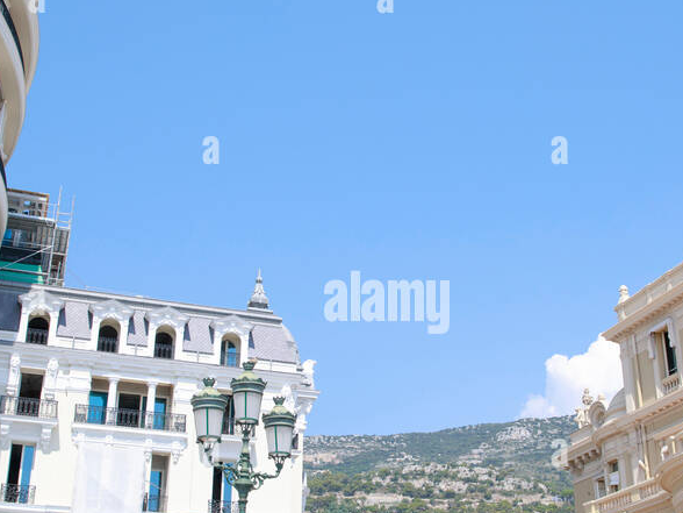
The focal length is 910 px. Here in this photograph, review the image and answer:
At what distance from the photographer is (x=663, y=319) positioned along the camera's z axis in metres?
35.4

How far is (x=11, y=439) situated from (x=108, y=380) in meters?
5.78

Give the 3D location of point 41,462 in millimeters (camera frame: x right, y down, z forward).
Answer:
(-14928, 10315, 45283)

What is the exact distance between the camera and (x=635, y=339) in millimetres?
36907

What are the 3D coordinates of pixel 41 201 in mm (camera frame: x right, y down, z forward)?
(-19849, -3418, 62285)

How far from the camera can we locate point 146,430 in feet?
153

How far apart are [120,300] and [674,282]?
97.9ft

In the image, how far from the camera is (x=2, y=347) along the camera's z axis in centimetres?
4697

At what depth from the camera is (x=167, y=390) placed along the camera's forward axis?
4902 centimetres

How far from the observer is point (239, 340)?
5154cm

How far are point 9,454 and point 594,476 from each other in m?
28.3

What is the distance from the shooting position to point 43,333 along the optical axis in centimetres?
4926

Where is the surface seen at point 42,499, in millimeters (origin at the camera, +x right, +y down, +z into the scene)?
(-14640, 11963, 44359)

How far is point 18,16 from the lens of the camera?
44191 mm

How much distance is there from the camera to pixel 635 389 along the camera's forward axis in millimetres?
36159
